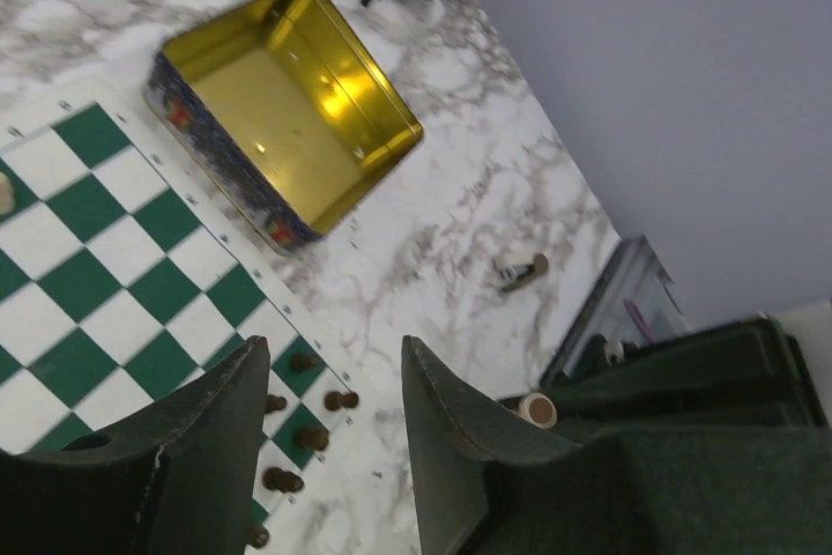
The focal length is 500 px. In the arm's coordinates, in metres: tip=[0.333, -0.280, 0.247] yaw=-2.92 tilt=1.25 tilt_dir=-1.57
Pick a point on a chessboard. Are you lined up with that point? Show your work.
Chessboard: pixel (52, 315)
Going straight down, the gripper lands at: (155, 401)
Error right in the picture ≈ -0.068 m
Error up in the picture ≈ 0.049 m
Picture right, in the arm's axes = (cos(yaw), sin(yaw)) = (cos(-2.92), sin(-2.92)) = (-0.976, -0.220)
Picture up, in the arm's axes = (-sin(yaw), cos(yaw)) = (0.220, -0.976)
Move = error right × picture right + error up × picture up = -0.068 × (-0.976, -0.220) + 0.049 × (0.220, -0.976) = (0.077, -0.033) m
New position = tip + move = (0.333, -0.280) + (0.077, -0.033) = (0.410, -0.313) m
Length of the move = √(0.077² + (-0.033)²) = 0.084 m
Lined up (within 0.02 m)? 0.084 ≥ 0.02, so no
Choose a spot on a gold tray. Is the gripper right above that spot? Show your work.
Gold tray: pixel (276, 68)
Going straight down, the gripper lands at: (155, 401)
Error right in the picture ≈ 0.065 m
Error up in the picture ≈ 0.287 m
Picture right, in the arm's axes = (cos(yaw), sin(yaw)) = (cos(-2.92), sin(-2.92)) = (-0.976, -0.220)
Picture up, in the arm's axes = (-sin(yaw), cos(yaw)) = (0.220, -0.976)
Move = error right × picture right + error up × picture up = 0.065 × (-0.976, -0.220) + 0.287 × (0.220, -0.976) = (0.000, -0.294) m
New position = tip + move = (0.333, -0.280) + (0.000, -0.294) = (0.333, -0.574) m
Length of the move = √(0.000² + (-0.294)²) = 0.294 m
Lined up (within 0.02 m)? 0.294 ≥ 0.02, so no
